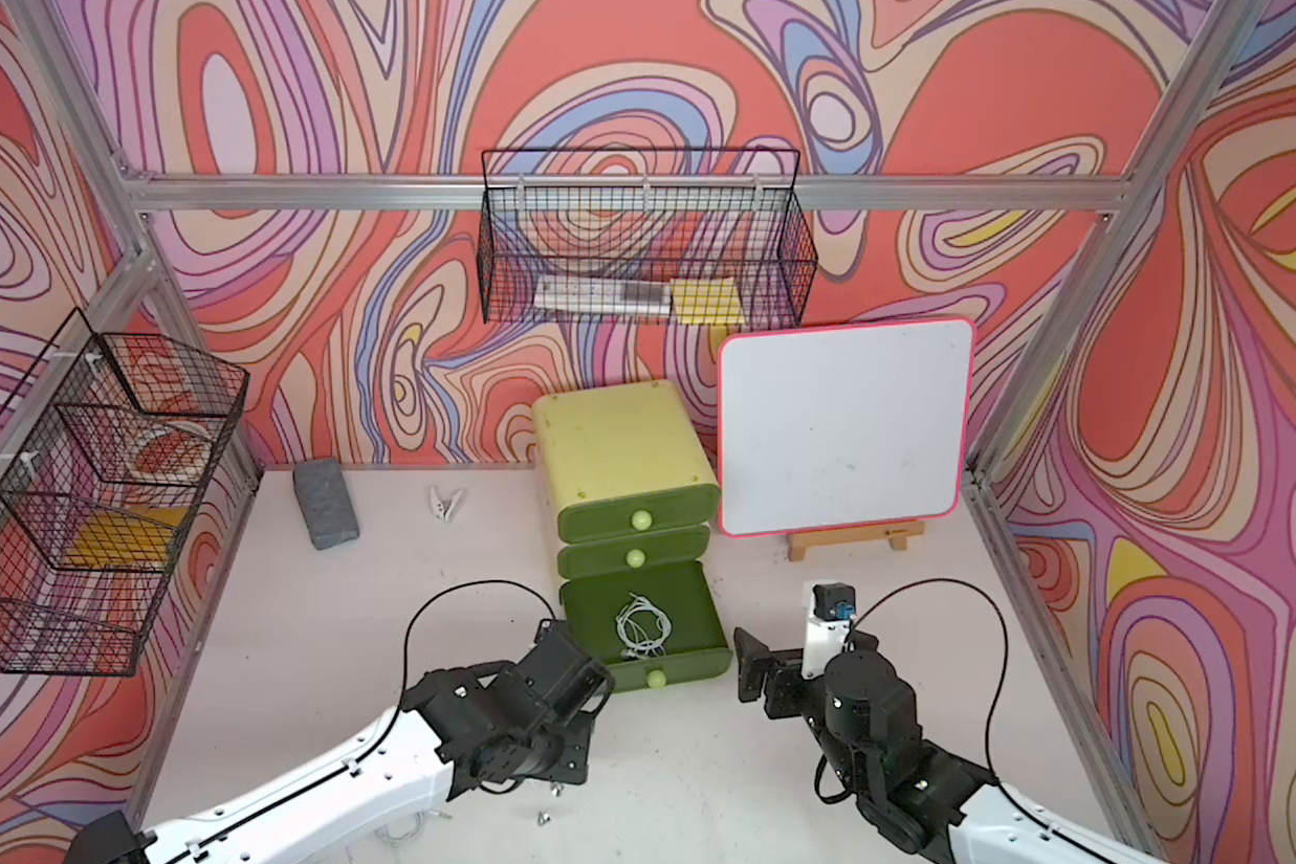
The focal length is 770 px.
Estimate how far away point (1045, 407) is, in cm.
110.8
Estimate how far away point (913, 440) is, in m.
1.046
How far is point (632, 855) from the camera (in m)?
0.851
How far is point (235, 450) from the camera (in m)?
1.199
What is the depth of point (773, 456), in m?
1.041
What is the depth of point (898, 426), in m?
1.031
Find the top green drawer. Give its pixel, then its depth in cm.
(655, 510), 90.6 cm
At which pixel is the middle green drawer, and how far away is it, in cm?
(608, 557), 96.2 cm
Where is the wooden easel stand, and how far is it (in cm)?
(897, 534), 107.8 cm
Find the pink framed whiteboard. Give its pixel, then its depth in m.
(836, 426), 1.031 m
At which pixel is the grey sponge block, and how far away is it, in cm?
(330, 517), 113.3 cm
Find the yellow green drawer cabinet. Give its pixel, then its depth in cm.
(634, 445), 94.3 cm
